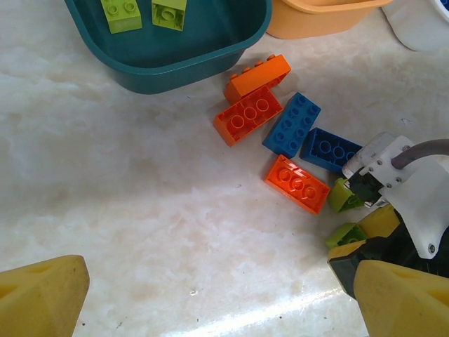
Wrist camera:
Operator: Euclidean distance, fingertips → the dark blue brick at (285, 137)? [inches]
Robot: 7.9 in
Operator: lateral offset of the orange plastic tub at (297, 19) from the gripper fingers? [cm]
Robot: right 7.4 cm
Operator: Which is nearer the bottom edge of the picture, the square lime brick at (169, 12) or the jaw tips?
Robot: the jaw tips
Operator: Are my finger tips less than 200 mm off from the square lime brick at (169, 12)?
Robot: no
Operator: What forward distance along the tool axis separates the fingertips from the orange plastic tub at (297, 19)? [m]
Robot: 0.240 m
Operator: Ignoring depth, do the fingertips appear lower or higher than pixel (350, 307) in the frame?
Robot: higher
